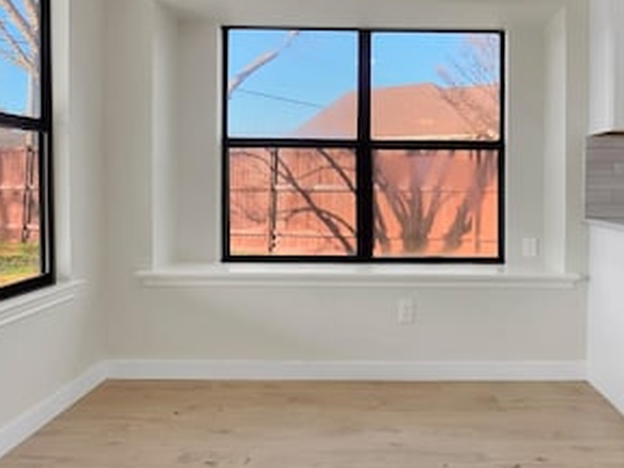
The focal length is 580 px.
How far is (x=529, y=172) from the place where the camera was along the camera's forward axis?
336cm

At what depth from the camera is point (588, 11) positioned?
2922mm

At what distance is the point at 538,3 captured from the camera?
295 centimetres

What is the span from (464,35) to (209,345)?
2.38m

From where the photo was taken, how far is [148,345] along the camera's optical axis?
3.40 m

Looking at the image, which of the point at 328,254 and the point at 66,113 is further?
the point at 328,254

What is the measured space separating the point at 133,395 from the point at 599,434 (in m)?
2.24

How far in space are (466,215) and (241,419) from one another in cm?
175

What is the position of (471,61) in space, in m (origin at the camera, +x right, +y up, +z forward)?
(1.01, 1.08, 3.47)

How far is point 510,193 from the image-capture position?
339 centimetres

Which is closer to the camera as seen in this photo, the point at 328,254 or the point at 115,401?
the point at 115,401

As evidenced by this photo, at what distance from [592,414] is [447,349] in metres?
0.80

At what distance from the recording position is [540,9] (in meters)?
3.01

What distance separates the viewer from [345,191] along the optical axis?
363 cm

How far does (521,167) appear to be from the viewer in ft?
11.0

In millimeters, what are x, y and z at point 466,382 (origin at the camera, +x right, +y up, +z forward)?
(864, -798, 3181)

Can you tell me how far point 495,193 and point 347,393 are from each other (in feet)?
4.86

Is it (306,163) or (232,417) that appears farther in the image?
(306,163)

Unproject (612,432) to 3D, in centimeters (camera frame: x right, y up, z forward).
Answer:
(135, -88, 254)

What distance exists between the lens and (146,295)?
11.1 feet

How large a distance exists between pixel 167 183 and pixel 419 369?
179 cm
